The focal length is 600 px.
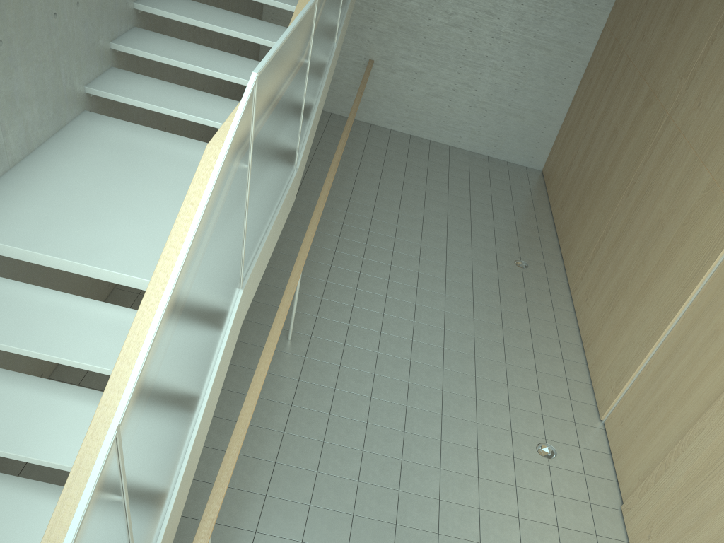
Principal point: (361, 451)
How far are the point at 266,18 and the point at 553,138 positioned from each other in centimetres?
463

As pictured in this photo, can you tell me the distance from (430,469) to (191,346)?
9.25 feet

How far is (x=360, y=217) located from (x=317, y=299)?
194 cm

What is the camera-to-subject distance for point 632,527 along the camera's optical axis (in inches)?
187

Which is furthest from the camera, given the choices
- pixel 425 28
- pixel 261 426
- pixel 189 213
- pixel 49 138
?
pixel 425 28

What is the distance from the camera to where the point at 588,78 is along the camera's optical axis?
27.7ft

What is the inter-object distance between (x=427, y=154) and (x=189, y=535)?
7.59 m

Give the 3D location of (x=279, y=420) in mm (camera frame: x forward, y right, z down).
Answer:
(4843, -664, -250)

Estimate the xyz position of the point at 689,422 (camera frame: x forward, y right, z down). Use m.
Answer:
(4.39, 2.39, -0.21)

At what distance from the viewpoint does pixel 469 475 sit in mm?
4891

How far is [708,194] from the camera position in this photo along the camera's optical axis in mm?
4777

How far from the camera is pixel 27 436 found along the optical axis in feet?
8.82

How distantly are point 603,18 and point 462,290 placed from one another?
488 cm

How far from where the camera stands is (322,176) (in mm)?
7921

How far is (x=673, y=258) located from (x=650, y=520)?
2.26 metres

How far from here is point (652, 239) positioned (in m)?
5.51

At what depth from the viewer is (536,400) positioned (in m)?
5.73

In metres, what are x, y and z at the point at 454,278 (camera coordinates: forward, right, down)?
(6.91, 1.07, -1.99)

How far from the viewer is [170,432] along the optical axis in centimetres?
235

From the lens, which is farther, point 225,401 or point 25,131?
point 225,401

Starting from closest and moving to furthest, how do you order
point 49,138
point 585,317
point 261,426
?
point 49,138 → point 261,426 → point 585,317

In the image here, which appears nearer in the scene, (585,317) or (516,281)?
(585,317)

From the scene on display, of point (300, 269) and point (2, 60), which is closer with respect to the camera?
point (2, 60)
